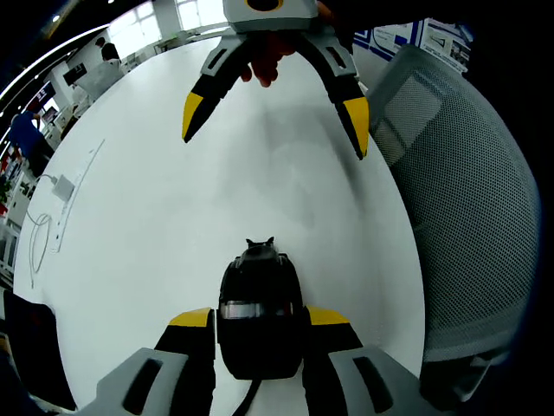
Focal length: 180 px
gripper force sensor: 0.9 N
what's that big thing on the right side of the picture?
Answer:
it's a grey mesh chair.
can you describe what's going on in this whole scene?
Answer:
a gripper with yellow-tipped fingers is holding a black object over a white table, and a second similar gripper reaches in from the top. there's a mesh chair on the right and what looks like an office with people in the background on the left.
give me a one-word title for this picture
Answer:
gripper
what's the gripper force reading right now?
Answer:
0.9 N
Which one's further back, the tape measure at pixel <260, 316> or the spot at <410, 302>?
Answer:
the spot at <410, 302>
